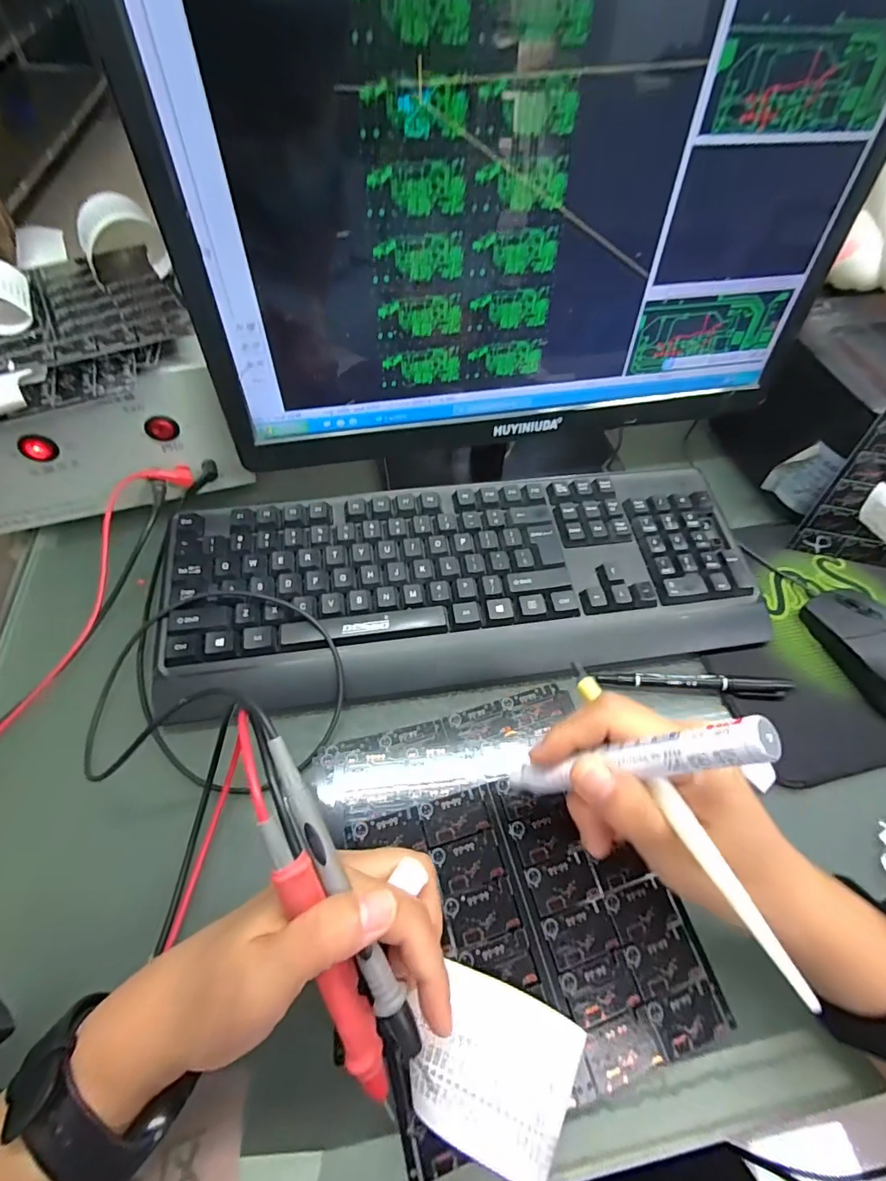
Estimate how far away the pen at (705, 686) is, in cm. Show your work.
Opposite edges: (593, 676), (793, 691)
True size across the line of sight: about 14.2 cm
Apparent size = sqrt((793 - 593)^2 + (691 - 676)^2) = 201 px
Focal length: about 500 px
Distance = focal length * true size / apparent size = 500 * 14.2 / 201 = 35.3 cm
